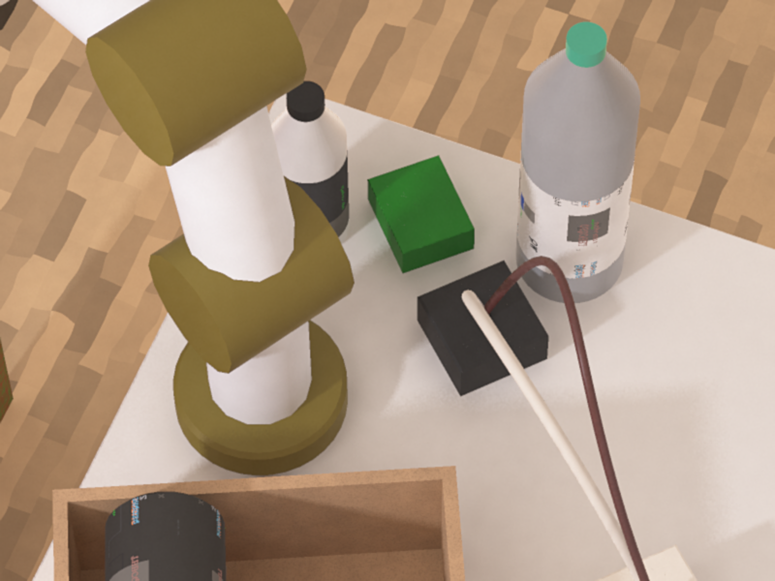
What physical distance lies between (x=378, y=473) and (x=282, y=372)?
119mm

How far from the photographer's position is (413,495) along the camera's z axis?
251.7cm

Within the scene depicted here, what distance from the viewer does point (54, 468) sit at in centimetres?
354.8

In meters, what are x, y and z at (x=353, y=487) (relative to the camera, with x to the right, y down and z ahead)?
(-0.026, 0.147, 2.500)

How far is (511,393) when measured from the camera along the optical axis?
2671 millimetres

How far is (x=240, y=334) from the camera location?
8.031ft

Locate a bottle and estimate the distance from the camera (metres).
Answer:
(576, 166), 2.536 metres

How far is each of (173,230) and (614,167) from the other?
121.5cm

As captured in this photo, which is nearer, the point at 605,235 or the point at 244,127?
the point at 244,127

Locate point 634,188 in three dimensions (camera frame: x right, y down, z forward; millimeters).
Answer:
(273, -113, 3720)

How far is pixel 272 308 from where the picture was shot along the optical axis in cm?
245.5

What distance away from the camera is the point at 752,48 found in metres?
3.813

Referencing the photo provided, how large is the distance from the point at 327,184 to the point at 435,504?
28.3 centimetres

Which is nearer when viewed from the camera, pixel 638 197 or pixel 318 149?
pixel 318 149

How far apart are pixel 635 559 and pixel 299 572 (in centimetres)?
28.2

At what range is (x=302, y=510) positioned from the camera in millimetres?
2528

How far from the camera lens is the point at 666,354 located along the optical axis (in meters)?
2.688

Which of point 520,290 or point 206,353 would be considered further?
point 520,290
